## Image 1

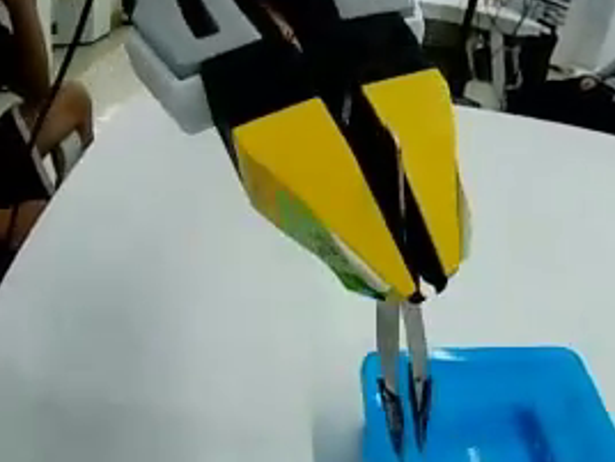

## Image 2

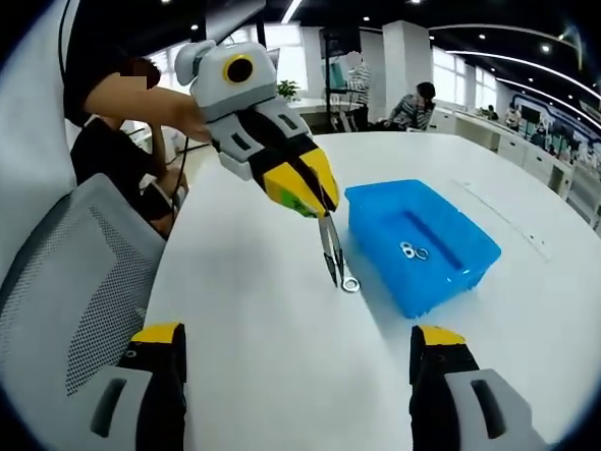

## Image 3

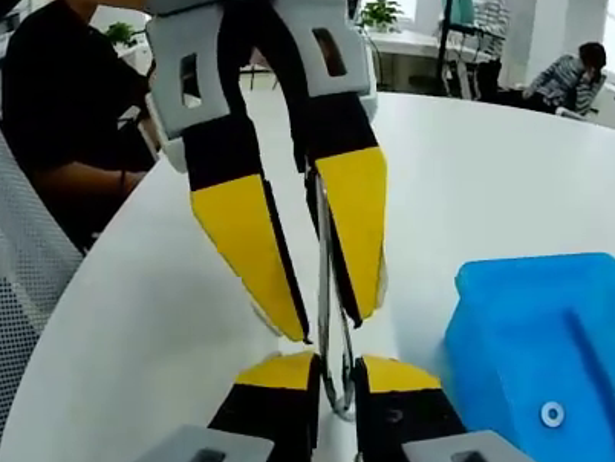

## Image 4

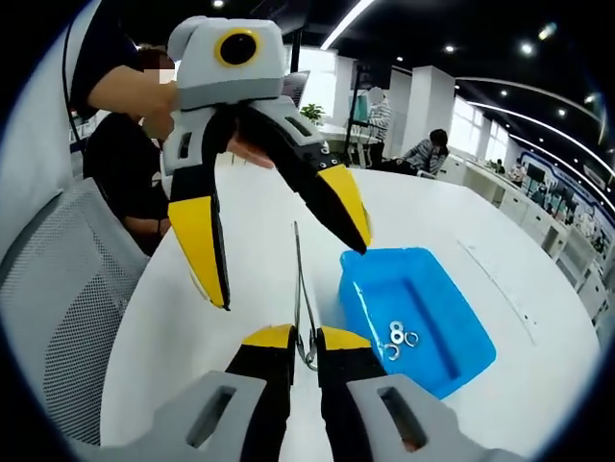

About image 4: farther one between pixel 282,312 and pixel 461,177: Pixel 461,177
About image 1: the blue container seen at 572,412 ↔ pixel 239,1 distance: 24.8 centimetres
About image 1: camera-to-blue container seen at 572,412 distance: 22.0 centimetres
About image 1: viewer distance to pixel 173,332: 30.1 centimetres
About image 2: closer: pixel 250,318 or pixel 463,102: Pixel 250,318
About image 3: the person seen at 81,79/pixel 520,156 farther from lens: The person seen at 81,79
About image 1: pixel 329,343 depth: 30.2 centimetres
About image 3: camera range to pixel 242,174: 8.6 centimetres
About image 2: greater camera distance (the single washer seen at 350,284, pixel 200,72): The single washer seen at 350,284
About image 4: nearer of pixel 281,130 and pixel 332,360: Pixel 332,360
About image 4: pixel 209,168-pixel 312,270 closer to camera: Pixel 209,168
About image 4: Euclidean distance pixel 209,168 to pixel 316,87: 446.5 centimetres
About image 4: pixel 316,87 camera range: 339.1 centimetres
